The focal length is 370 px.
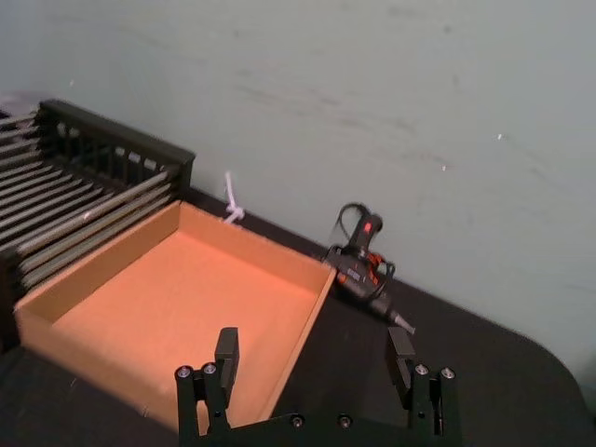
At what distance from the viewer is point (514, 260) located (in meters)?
0.429

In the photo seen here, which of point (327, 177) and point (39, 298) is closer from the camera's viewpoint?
point (39, 298)

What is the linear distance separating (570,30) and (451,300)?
0.316 m

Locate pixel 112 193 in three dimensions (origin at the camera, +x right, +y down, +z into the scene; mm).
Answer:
(-233, -44, 452)

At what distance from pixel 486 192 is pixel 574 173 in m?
0.082

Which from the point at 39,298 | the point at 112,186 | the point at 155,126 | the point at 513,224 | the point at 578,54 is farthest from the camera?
the point at 155,126

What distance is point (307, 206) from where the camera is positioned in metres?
0.491

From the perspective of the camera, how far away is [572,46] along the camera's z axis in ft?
1.072

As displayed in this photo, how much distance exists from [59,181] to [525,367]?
583 millimetres

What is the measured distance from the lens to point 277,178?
0.489m

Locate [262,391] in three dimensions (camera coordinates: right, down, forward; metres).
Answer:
(-0.031, 0.132, 0.295)

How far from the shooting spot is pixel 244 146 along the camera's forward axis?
1.596 ft

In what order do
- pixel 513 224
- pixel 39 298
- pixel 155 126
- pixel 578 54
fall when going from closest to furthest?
pixel 39 298
pixel 578 54
pixel 513 224
pixel 155 126

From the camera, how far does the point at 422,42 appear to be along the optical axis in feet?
1.194

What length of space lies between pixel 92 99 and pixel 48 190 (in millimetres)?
194

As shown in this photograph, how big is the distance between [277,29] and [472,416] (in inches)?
17.27

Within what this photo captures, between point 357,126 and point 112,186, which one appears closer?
point 357,126

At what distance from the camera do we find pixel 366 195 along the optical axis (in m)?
0.456

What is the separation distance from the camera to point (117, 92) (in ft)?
1.737

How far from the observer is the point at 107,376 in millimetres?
257

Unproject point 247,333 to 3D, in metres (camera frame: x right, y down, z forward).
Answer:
(-0.049, 0.098, 0.340)

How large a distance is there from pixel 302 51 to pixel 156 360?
0.345 meters

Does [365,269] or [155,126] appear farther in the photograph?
[155,126]
